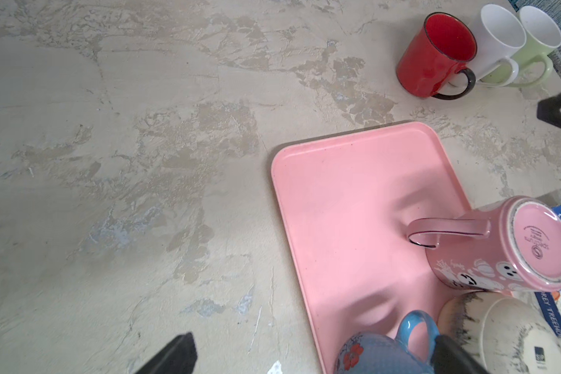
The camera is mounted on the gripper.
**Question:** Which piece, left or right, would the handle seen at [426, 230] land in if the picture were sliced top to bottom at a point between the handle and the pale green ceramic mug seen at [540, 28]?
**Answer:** left

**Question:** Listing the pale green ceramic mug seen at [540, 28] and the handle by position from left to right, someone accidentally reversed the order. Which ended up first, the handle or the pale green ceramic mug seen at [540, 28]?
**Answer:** the pale green ceramic mug

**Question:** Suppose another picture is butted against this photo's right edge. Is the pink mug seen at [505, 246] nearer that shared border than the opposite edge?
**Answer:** yes

